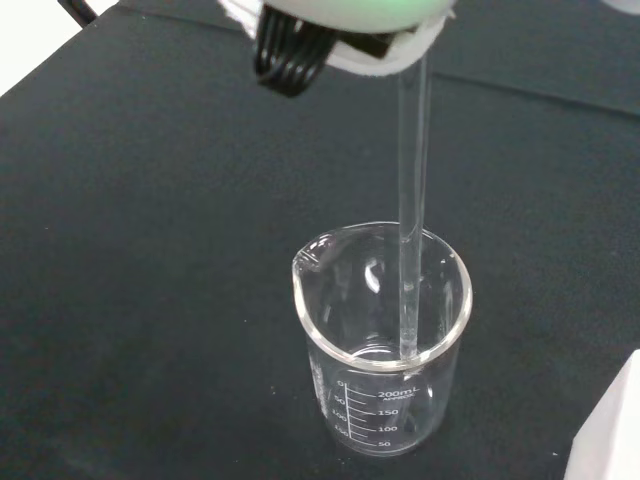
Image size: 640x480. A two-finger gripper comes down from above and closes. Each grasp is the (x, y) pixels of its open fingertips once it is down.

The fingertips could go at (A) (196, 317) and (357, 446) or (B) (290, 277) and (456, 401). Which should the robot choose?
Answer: B

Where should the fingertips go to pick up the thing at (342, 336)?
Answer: [[273, 325], [489, 328]]

